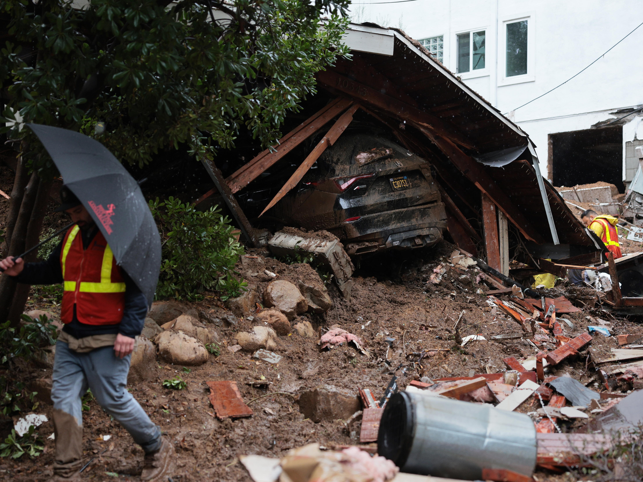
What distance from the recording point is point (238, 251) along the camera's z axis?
17.7 ft

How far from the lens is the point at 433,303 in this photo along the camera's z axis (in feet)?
23.4

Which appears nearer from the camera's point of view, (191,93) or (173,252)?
(191,93)

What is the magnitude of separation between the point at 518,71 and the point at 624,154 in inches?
167

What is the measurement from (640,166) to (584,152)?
354cm

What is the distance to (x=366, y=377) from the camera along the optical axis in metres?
4.69

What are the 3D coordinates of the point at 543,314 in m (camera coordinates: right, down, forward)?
(3.32, 1.10, 7.25)

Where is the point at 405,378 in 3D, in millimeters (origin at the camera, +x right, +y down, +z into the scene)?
(805, 1327, 4666)

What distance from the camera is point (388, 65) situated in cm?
712

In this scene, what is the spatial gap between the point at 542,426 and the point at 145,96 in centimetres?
363

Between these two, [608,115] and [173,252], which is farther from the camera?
[608,115]

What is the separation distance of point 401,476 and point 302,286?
3.72 m

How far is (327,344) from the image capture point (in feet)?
17.6

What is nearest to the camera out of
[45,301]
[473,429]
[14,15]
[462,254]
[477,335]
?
[473,429]

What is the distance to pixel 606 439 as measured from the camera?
296 cm

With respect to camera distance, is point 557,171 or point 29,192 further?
point 557,171

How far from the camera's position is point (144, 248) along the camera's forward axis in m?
2.66

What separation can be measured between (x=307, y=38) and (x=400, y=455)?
12.7 feet

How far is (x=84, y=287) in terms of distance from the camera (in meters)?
2.76

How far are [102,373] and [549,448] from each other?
8.75 feet

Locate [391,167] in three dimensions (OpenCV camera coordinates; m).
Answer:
(1.00, -1.04, 6.90)

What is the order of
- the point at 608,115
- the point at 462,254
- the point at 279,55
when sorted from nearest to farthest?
1. the point at 279,55
2. the point at 462,254
3. the point at 608,115

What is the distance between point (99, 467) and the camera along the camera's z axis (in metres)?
3.00
